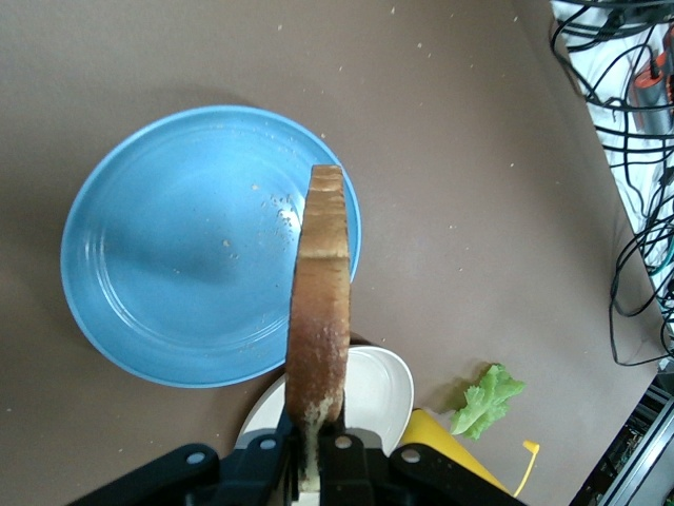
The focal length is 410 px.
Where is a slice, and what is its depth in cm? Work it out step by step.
Position in the image: (317, 355)
Edges: (290, 325), (349, 330)
Size in the image = √((349 - 290)² + (330 - 325)²) = 59 px
Actual size ≈ 1.6 cm
Depth = focal length · actual size / size in the image = 410 · 1.6 / 59 = 11.1 cm
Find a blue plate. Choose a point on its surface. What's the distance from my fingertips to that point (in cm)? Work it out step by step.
Where the fingertips would meet: at (314, 411), depth ≈ 16.4 cm
Blue plate: at (181, 234), depth ≈ 27.0 cm
Forward = object depth - fingertip depth = 27.0 - 16.4 = 10.6 cm
Right of the fingertips ≈ -9.5 cm
Down from the fingertips ≈ -7.7 cm
Straight-line distance = √(forward² + right² + down²) = √(10.6² + (-9.5)² + (-7.7)²) = 16.2 cm
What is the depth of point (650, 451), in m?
1.474
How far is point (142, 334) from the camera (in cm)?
27.5
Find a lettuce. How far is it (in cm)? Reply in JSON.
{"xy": [488, 406], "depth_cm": 55.0}
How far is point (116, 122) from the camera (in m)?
0.235
